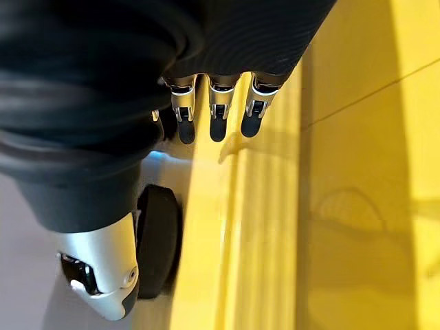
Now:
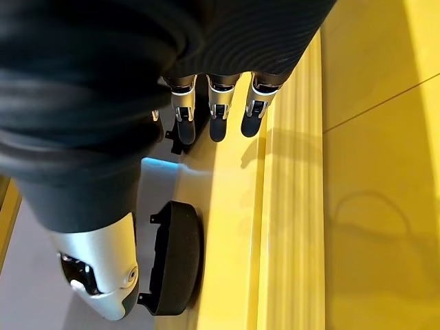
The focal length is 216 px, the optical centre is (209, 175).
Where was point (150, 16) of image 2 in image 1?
on the gripper
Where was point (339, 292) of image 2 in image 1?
[317, 287]
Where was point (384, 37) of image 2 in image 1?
[369, 31]
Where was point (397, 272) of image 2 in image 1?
[372, 268]
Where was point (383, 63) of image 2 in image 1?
[367, 58]
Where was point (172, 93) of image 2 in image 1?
on the gripper
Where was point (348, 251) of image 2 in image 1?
[326, 246]
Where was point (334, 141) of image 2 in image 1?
[316, 136]
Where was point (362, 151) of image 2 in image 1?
[343, 147]
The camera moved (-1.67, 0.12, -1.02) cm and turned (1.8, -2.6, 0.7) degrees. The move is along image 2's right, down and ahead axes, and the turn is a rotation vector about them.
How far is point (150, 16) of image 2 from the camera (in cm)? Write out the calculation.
In image 1: it moves with the camera, so can't triangulate
Depth ~ 4.5 cm
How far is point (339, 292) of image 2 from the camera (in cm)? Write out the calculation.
In image 1: (317, 287)
Lens distortion: small
Without the rotation = (317, 287) rotated by (-1.8, 2.6, -0.7) degrees = (333, 297)
Shift in x = 333 - 339 = -6 px, too small to triangulate
Depth ~ 33.5 cm
